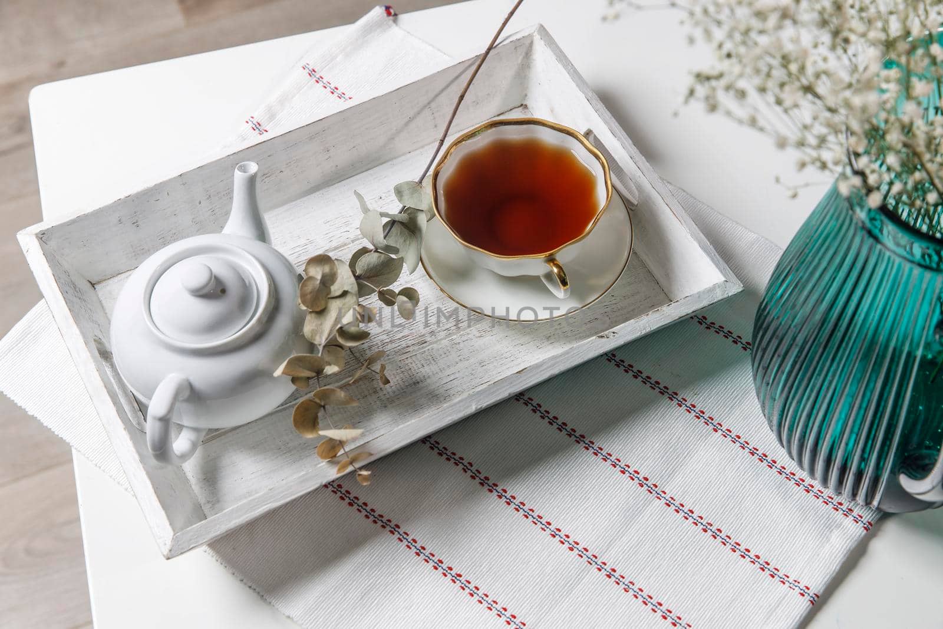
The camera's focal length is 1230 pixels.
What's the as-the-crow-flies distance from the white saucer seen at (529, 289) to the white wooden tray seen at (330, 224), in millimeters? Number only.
167

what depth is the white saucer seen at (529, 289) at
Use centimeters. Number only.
90

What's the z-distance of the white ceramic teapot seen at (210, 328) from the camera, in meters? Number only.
0.78

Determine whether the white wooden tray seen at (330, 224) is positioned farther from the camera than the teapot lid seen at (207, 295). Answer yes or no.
Yes

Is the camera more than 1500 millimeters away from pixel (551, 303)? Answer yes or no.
No

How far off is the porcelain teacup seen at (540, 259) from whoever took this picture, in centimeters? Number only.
85

